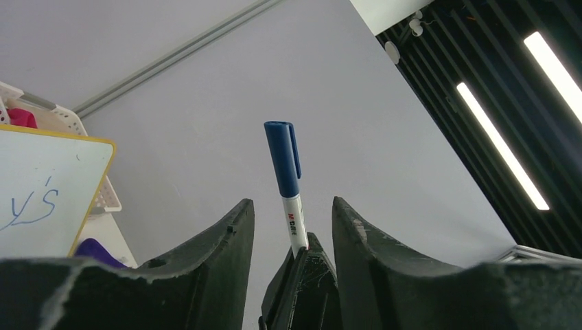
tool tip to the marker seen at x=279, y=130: 0.037 meters.
